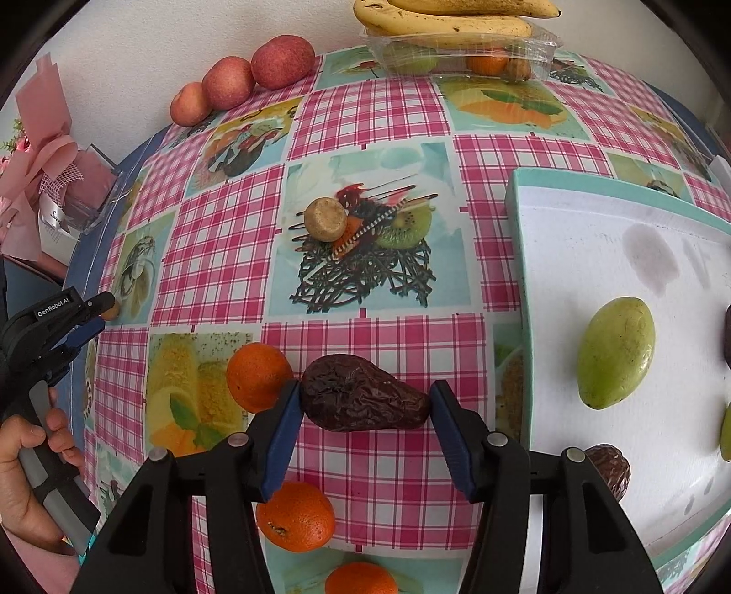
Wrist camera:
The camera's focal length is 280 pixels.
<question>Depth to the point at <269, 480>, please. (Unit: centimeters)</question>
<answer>6.5</answer>
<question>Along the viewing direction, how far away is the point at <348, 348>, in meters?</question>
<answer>0.142</answer>
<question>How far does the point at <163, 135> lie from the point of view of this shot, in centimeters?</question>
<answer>31.9</answer>
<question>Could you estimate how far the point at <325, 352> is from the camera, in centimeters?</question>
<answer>14.4</answer>
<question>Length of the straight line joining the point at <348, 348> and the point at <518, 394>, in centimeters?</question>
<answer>8.8</answer>
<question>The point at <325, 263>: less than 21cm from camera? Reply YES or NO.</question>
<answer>YES.</answer>
